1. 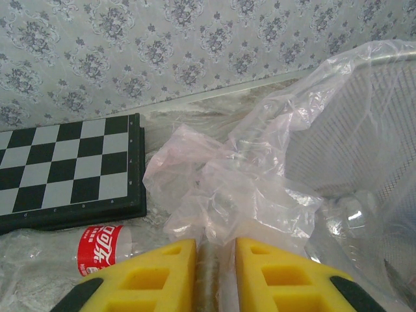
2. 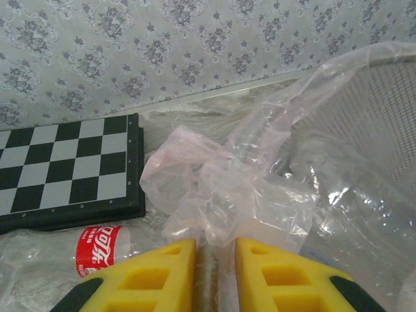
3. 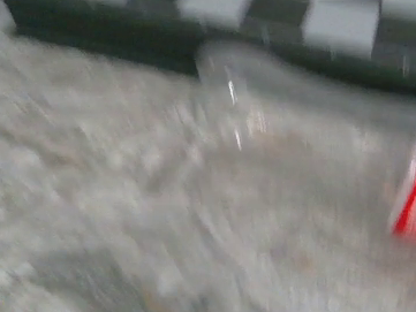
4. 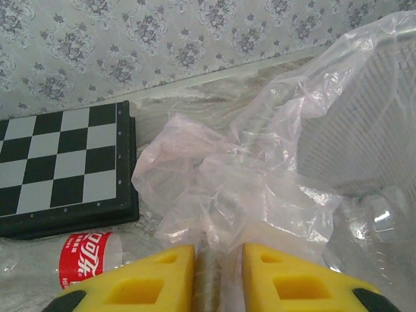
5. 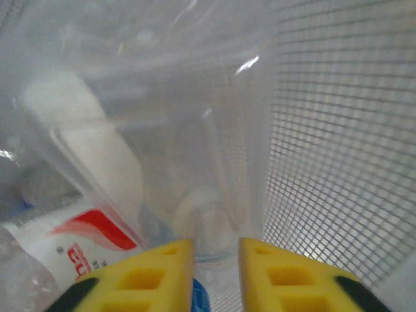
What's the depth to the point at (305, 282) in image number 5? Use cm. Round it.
Depth: 7 centimetres.
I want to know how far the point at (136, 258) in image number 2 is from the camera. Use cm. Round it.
7 centimetres, roughly.
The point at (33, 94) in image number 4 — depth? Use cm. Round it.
The point at (33, 94) in image number 4 sits about 49 centimetres away.
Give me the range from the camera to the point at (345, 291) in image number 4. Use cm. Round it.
That's 6 centimetres.
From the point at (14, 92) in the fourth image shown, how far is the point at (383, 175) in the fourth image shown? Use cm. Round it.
Somewhere around 52 centimetres.
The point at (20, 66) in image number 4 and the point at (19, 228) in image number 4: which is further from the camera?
The point at (20, 66) in image number 4 is the farther one.
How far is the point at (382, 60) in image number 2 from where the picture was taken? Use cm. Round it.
Roughly 14 centimetres from the viewpoint.
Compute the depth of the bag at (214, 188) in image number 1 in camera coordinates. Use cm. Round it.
9 centimetres or so.
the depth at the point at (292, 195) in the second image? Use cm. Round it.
Estimated at 10 centimetres.
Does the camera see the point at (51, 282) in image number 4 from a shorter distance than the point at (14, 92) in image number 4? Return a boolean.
true
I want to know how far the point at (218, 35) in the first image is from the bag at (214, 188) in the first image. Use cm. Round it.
About 45 centimetres apart.
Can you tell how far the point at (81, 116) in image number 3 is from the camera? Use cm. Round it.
That's 28 centimetres.
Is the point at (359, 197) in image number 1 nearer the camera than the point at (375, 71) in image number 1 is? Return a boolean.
false
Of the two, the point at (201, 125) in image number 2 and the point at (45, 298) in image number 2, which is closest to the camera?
The point at (45, 298) in image number 2, I think.
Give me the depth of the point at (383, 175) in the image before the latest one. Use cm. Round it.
The point at (383, 175) in the image before the latest one sits about 22 centimetres away.
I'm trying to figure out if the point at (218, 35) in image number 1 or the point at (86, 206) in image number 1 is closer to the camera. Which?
Should be the point at (86, 206) in image number 1.
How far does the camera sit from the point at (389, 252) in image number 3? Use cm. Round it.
That's 23 centimetres.
